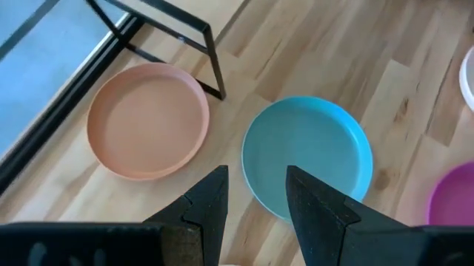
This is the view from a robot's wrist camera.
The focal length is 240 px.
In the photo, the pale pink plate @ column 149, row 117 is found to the left of the gripper.
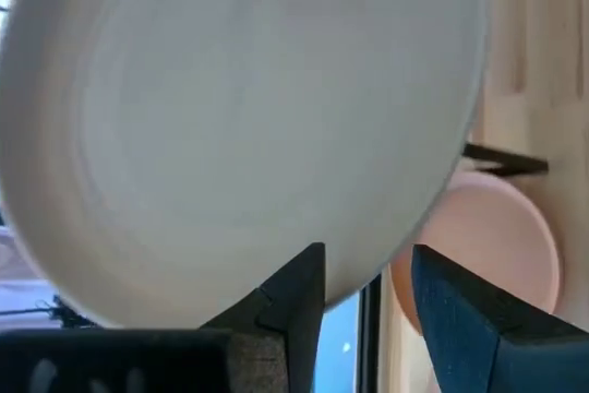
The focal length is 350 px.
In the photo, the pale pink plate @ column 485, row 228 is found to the right of the gripper.
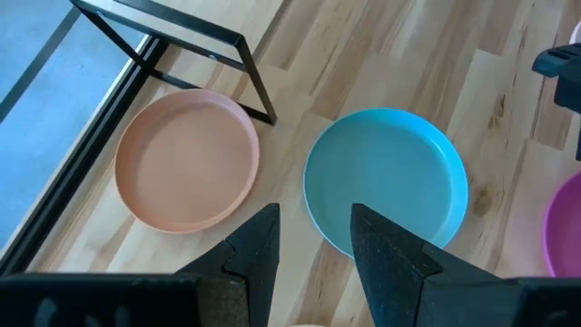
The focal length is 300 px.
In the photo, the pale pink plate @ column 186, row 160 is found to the left of the gripper.
